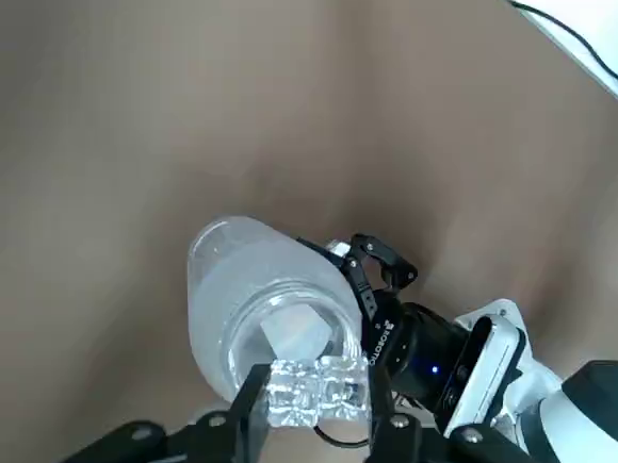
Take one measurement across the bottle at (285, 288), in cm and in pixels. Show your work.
Actual span: about 8.4 cm
Endpoints: (189, 322), (338, 271)
Span in pixels = sqrt((338 - 189)^2 + (322 - 271)^2) = 157 px
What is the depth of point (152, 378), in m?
0.39
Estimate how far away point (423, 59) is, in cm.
44.6
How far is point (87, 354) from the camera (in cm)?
36.3
